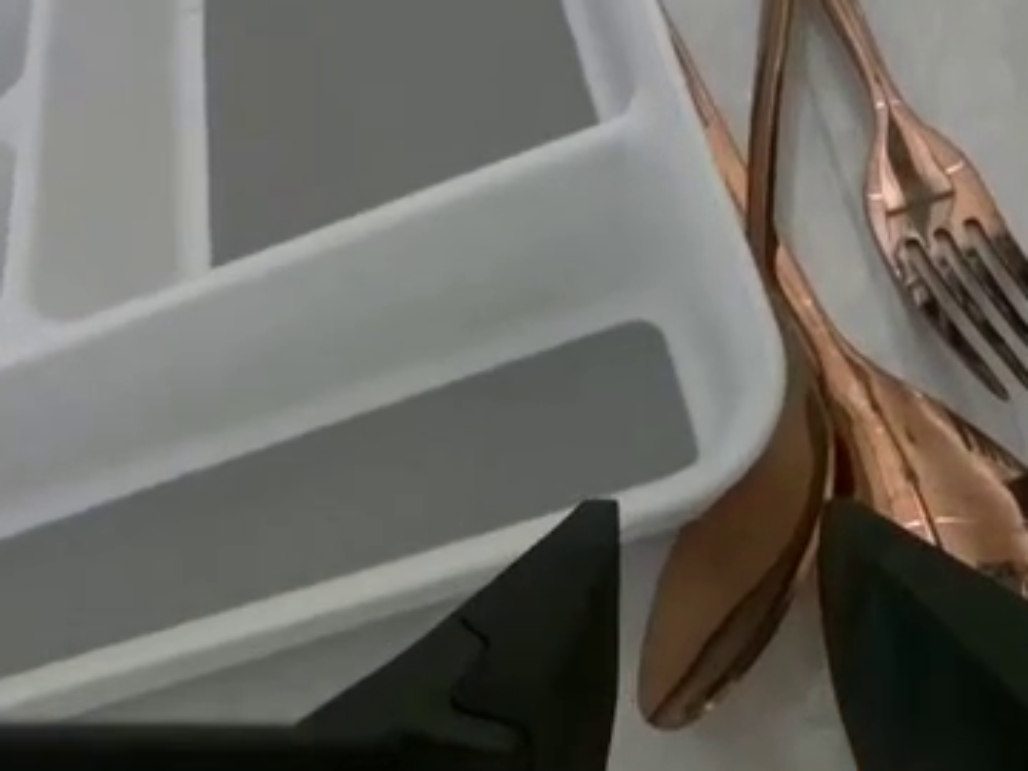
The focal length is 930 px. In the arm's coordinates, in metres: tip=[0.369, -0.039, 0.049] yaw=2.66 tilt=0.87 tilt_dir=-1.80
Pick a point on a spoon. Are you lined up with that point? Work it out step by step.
Spoon: pixel (726, 603)
Where the gripper would land, going straight down: (755, 577)
Offset right in the image ~ -0.005 m
Offset up in the image ~ -0.003 m
Image right, in the arm's axes = (cos(yaw), sin(yaw)) = (cos(2.66), sin(2.66)) = (-0.886, 0.463)
Image up, in the arm's axes = (-sin(yaw), cos(yaw)) = (-0.463, -0.886)
Move = offset right * image right + offset up * image up = -0.005 * (-0.886, 0.463) + (-0.003) * (-0.463, -0.886) = (0.006, 0.000) m
New position = tip + move = (0.369, -0.039) + (0.006, 0.000) = (0.375, -0.039) m
Length of the move = sqrt(0.006**2 + 0.000**2) = 0.006 m
Lined up (within 0.02 m)? 0.006 < 0.02, so yes
